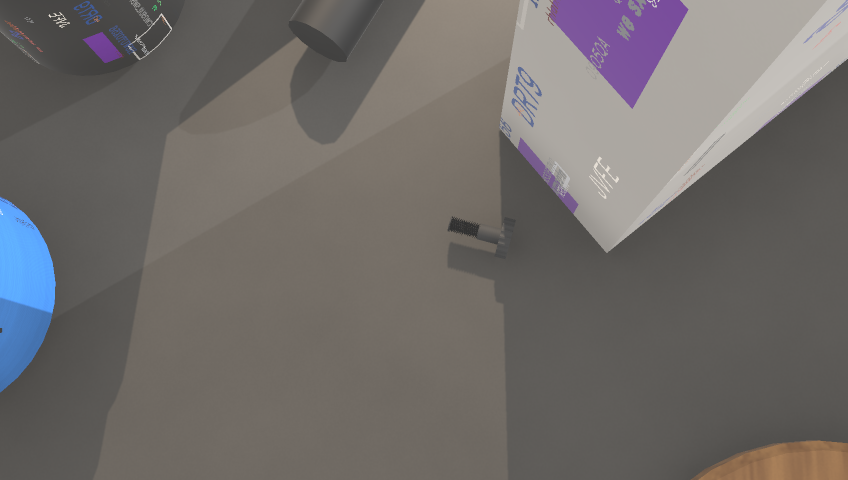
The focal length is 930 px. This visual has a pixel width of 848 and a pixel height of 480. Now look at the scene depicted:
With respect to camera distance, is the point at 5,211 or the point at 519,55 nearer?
the point at 519,55

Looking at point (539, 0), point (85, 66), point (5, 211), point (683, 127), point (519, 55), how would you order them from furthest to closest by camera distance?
point (85, 66), point (5, 211), point (519, 55), point (539, 0), point (683, 127)

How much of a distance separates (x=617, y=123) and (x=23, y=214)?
0.21m

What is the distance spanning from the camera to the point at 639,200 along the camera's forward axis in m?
0.27

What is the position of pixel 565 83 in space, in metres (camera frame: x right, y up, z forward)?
(0.039, 0.043, 0.253)

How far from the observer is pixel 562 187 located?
32.3cm

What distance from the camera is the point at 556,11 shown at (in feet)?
0.74

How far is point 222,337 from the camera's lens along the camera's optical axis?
32.9 cm

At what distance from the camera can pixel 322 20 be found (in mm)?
325

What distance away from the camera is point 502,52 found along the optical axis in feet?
1.14

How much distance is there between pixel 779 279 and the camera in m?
0.33

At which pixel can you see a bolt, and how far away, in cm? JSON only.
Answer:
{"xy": [486, 233], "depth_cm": 32.4}

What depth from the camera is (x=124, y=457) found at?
0.32 m

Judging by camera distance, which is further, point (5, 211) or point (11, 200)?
point (11, 200)

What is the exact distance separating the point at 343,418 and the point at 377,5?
0.15 m

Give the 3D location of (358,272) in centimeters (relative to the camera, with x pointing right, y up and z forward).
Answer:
(-2.3, -1.2, 33.2)

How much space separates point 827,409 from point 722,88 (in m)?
0.18

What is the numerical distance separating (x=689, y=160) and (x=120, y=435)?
215mm
